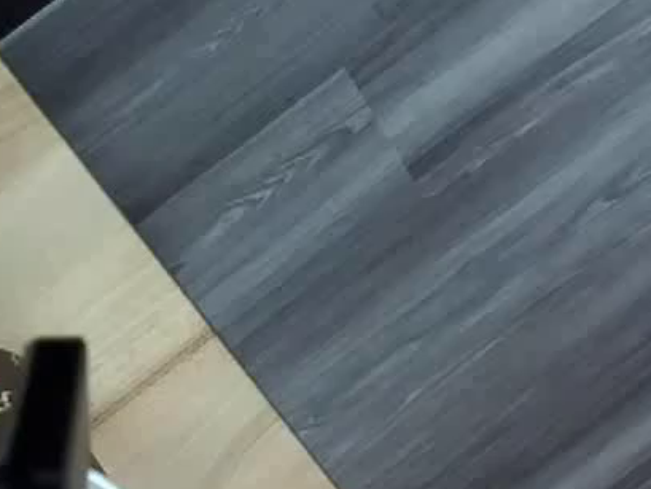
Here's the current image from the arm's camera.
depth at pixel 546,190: 5.3 feet
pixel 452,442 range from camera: 5.6 feet
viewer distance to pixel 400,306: 5.3 feet
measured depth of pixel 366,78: 4.8 feet
